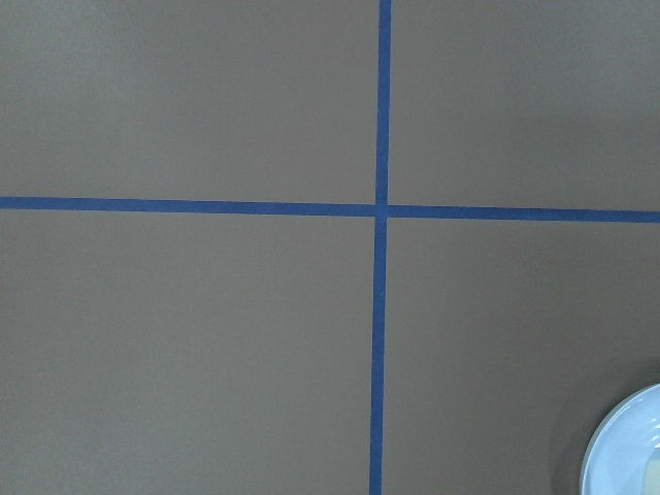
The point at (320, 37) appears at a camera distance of 0.424 m.
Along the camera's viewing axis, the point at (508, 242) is 0.426 m out.
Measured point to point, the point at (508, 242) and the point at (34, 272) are 0.396 m apart.
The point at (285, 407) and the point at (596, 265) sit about 0.288 m from each other.
